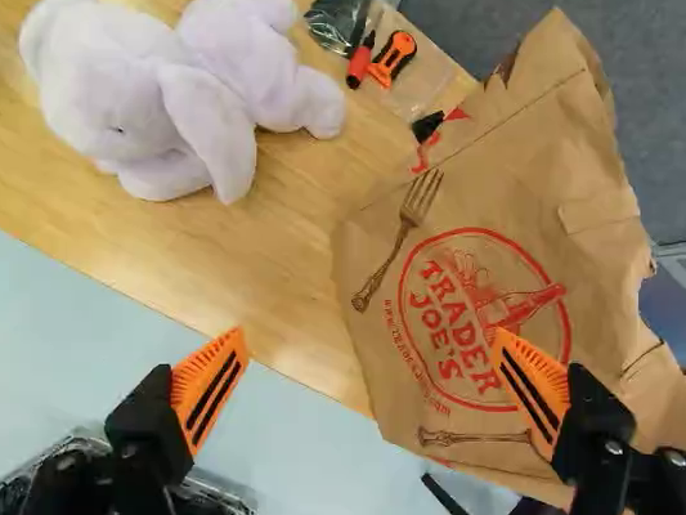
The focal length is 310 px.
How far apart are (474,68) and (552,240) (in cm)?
51.8

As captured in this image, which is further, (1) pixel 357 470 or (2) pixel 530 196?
(1) pixel 357 470

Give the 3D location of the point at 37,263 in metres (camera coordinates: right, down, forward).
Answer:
(-0.875, 0.019, 0.959)

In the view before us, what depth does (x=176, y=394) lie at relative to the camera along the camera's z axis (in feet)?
0.421

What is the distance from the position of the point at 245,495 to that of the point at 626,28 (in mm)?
1427

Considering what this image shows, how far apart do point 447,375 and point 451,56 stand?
0.587 metres

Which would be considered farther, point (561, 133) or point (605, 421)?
point (561, 133)

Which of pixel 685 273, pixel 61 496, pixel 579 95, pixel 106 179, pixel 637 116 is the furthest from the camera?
pixel 685 273

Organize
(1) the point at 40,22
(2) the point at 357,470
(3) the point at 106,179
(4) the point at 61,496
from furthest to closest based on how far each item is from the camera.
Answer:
(2) the point at 357,470
(3) the point at 106,179
(1) the point at 40,22
(4) the point at 61,496

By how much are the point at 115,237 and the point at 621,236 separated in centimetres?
48.9

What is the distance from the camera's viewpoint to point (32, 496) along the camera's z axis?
0.303 feet

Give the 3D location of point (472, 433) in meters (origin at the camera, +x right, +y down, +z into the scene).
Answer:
(0.130, 0.177, 0.289)

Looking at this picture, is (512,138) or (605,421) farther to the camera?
(512,138)

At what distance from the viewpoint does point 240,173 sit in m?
0.331

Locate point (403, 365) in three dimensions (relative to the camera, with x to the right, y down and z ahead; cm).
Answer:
(7.5, 13.4, 37.0)

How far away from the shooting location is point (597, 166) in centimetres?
18.7

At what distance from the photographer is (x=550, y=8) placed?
0.440m

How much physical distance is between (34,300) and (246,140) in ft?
3.340

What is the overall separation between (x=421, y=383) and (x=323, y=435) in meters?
0.879

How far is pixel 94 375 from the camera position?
945mm

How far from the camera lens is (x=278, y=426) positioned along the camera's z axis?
1.034 meters

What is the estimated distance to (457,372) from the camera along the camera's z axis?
30.2 cm

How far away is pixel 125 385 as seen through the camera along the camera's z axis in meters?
0.958
